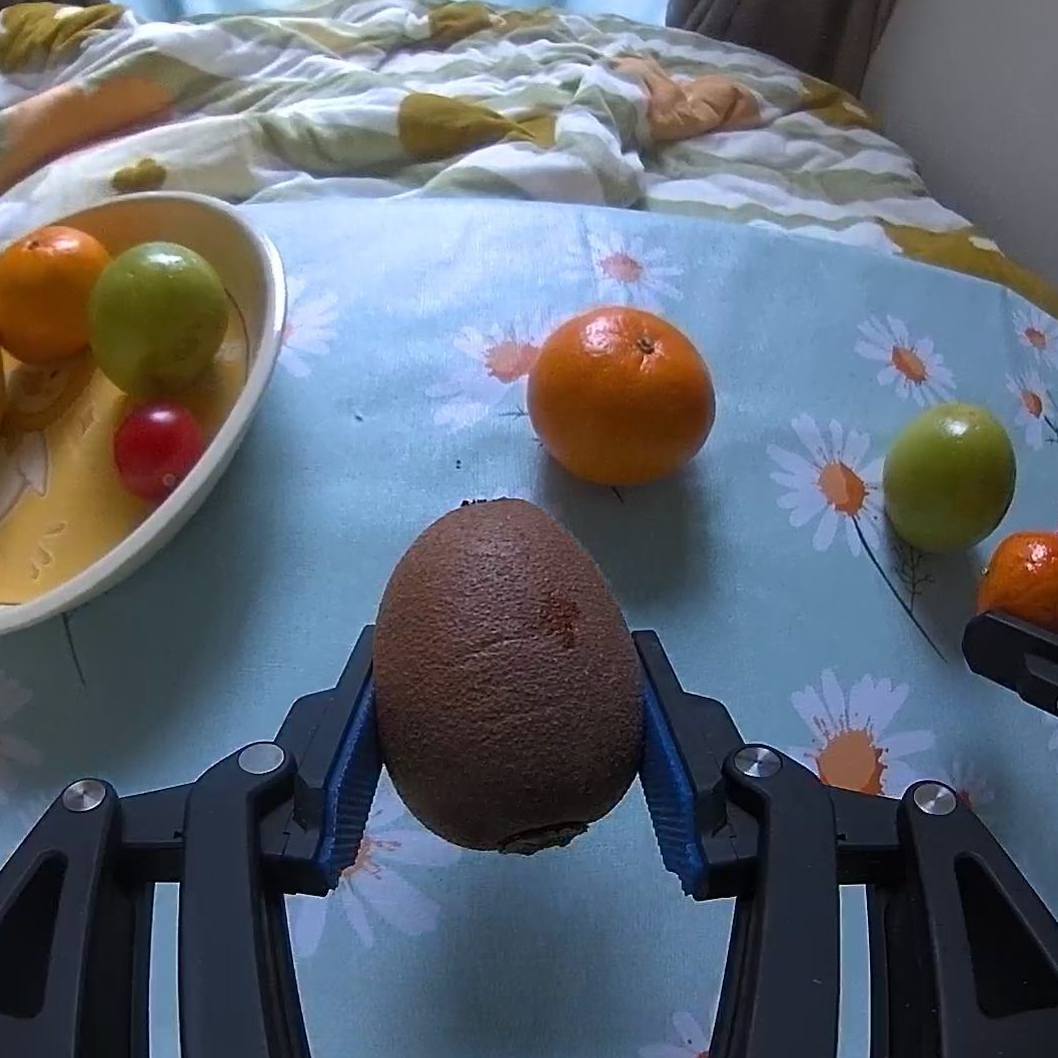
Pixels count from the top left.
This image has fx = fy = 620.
Query: Tell me if the brown kiwi would slide into a 9.9 cm opening without touching the sides.
(a) Yes
(b) No
Result: a
Query: Of the two, the green fruit @ (x=952, y=463) and the brown kiwi, which one is farther back?
(a) the green fruit
(b) the brown kiwi
Result: a
Query: what depth is the red tomato @ (x=156, y=440) at
(a) 70.5 cm
(b) 15.9 cm
(c) 33.5 cm
Result: b
